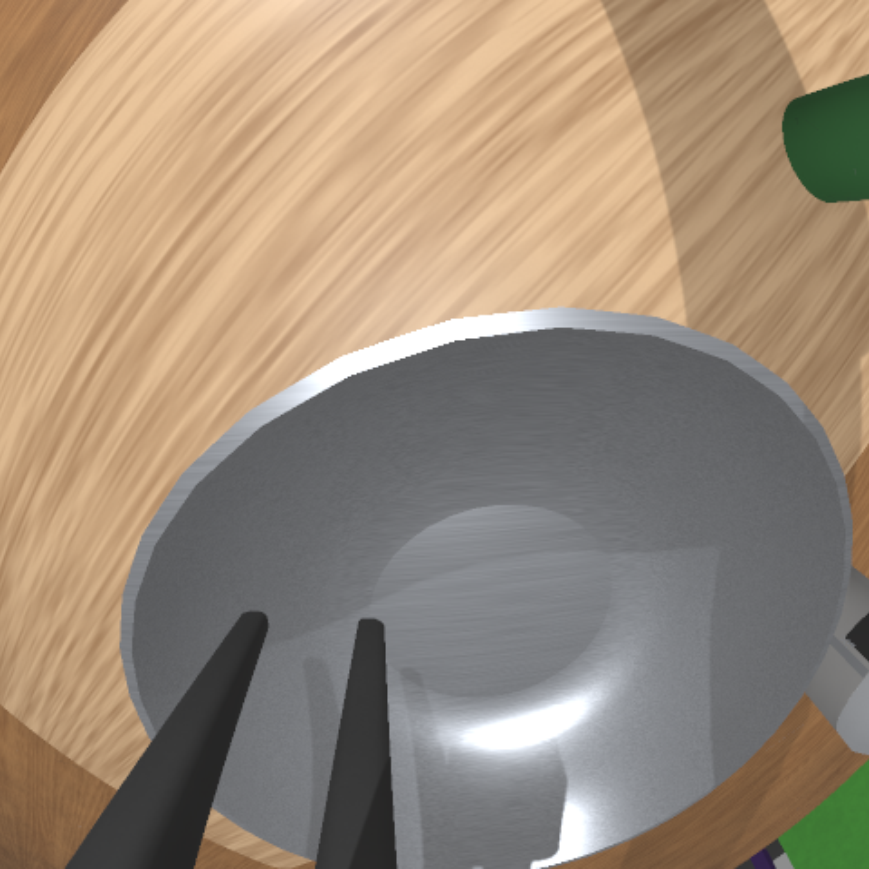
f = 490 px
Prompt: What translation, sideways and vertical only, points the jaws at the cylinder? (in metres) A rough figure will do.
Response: Right by 0.14 meters, up by 0.12 meters.

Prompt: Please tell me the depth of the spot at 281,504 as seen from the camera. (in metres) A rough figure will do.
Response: 0.11 meters.

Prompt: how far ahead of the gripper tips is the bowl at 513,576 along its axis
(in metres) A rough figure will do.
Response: 0.04 meters.

